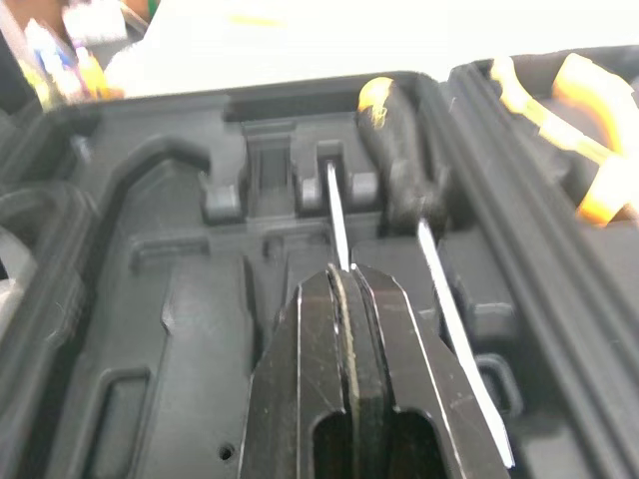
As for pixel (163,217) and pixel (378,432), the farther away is pixel (163,217).
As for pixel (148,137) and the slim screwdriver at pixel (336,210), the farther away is pixel (148,137).
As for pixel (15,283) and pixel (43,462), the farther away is pixel (15,283).
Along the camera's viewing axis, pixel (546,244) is 113 millimeters out.
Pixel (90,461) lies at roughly 102 millimeters from the camera.
